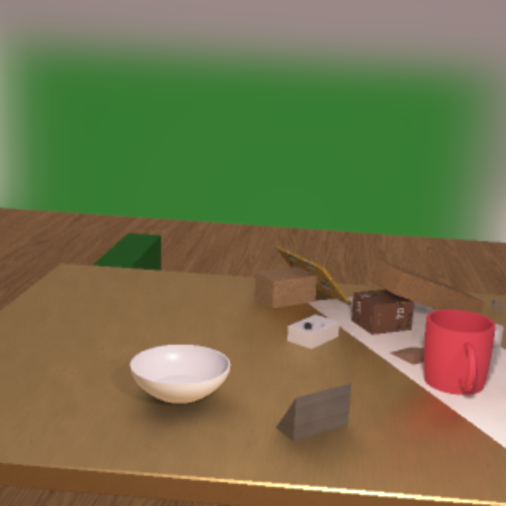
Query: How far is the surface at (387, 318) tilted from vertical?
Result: ~0 degrees
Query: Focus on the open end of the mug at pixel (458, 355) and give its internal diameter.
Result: ~8 cm
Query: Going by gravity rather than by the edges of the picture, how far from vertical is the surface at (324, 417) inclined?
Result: ~0 degrees
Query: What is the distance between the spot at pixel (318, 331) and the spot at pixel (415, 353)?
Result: ~15 cm
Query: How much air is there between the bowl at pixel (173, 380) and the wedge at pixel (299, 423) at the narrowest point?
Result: ~9 cm
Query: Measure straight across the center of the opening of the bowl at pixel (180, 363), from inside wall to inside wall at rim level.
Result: ~12 cm
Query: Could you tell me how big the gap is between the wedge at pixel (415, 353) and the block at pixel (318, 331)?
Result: ~9 cm
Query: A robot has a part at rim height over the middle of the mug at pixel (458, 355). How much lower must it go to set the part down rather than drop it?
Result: ~8 cm
